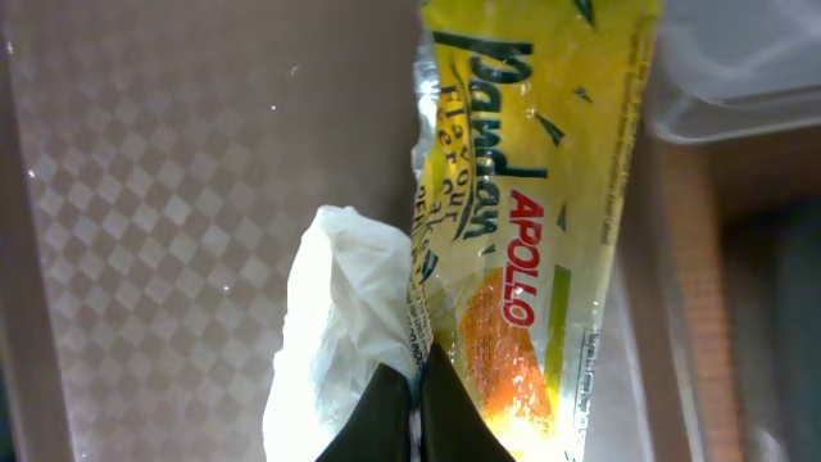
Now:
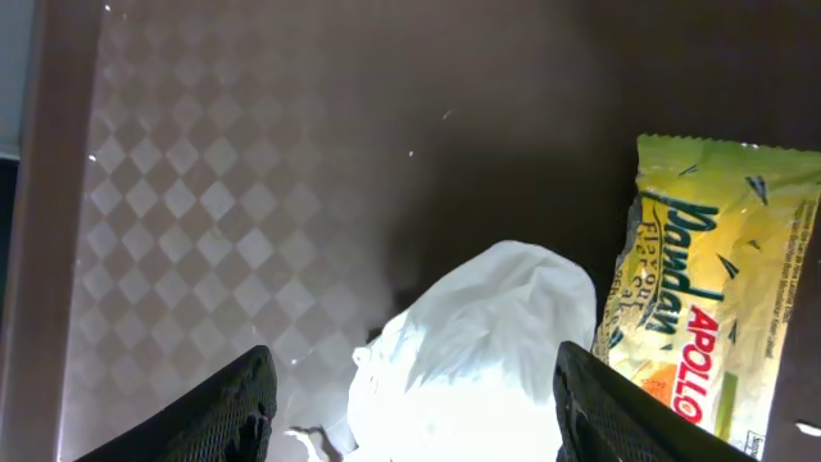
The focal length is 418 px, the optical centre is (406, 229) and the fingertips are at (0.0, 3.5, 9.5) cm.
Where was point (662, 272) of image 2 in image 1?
[474, 158]
